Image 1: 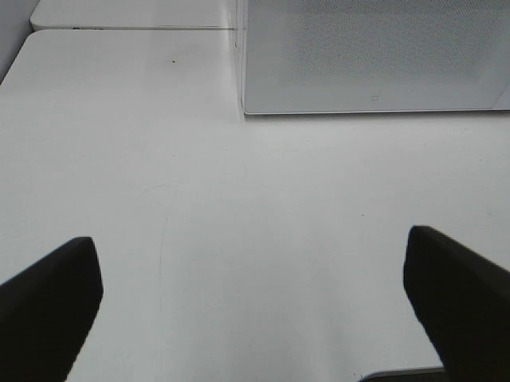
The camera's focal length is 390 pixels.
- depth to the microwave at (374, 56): 48.9 cm
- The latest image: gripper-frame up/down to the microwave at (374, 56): 3.5 cm up
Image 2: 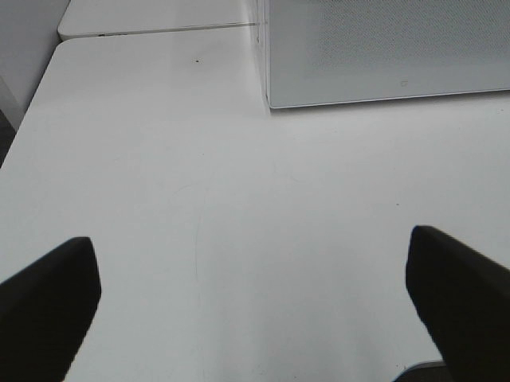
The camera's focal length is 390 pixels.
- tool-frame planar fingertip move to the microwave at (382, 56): 16.1 cm right and 3.5 cm up
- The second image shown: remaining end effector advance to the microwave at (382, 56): 39.2 cm
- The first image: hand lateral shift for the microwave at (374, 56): 15.6 cm right
